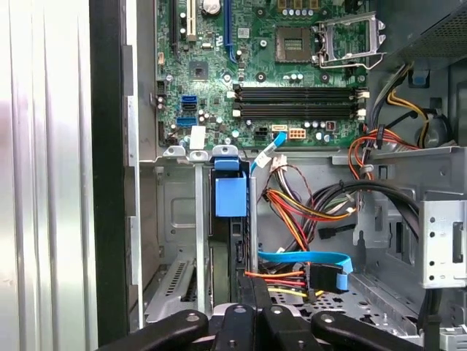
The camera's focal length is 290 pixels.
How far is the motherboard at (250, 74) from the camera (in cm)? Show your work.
Real span ≈ 24.2 cm
Edge pixels: (157, 74), (365, 74)
Apparent span = 365 - 157 = 208 px
Distance = focal length × real span / apparent span = 290 × 24.2 / 208 = 33.7 cm
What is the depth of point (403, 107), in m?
0.349
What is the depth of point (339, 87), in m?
0.328
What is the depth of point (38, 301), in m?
0.353
